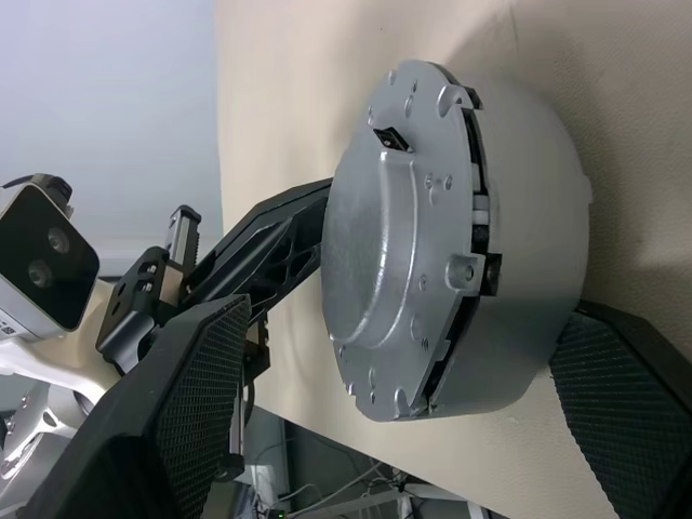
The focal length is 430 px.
So is the round silver-grey motor housing near x=529, y=249 further from the camera than 160 mm, would you say?
Options: Yes | No
Answer: No
So how far away from us is the surface at x=34, y=412 in this picture?
Options: 291 mm | 176 mm
Answer: 176 mm
Camera-to-surface at x=547, y=303 range?
Options: 37 mm | 53 mm | 111 mm | 77 mm
Answer: 77 mm
So which is further, the surface at x=171, y=293 or the surface at x=539, y=195?
Options: the surface at x=539, y=195 | the surface at x=171, y=293
Answer: the surface at x=171, y=293
What is the depth value of the surface at x=466, y=373?
Options: 80 mm | 26 mm | 46 mm
Answer: 80 mm
Guess how far the surface at x=408, y=101 is from the lens.
Options: 53 mm | 92 mm
Answer: 92 mm
So how far is the surface at x=539, y=195 from the round silver-grey motor housing near x=529, y=249? A rough figure will do.
Answer: 9 mm.
